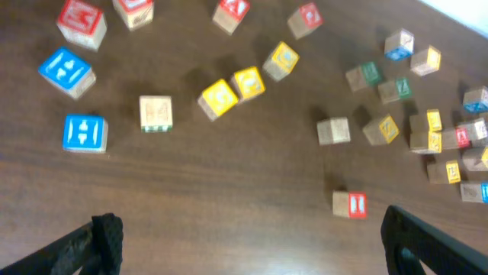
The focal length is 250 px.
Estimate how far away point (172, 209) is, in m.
0.27
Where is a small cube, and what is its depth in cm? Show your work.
Location: (65, 69)
Opposite edges: (58, 88), (79, 57)
Size in the image = sqrt((79 - 58)^2 + (88 - 57)^2) = 37 px
Actual size ≈ 3.4 cm
Distance from the camera = focal length * actual size / size in the image = 250 * 3.4 / 37 = 23.0 cm
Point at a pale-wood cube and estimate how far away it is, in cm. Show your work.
Location: (332, 128)
Opposite edges: (318, 132), (348, 129)
Size in the image = sqrt((348 - 318)^2 + (132 - 129)^2) = 30 px
Actual size ≈ 4.0 cm
Distance from the camera = focal length * actual size / size in the image = 250 * 4.0 / 30 = 33.3 cm
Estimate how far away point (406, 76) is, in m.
0.44
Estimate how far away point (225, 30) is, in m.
0.32
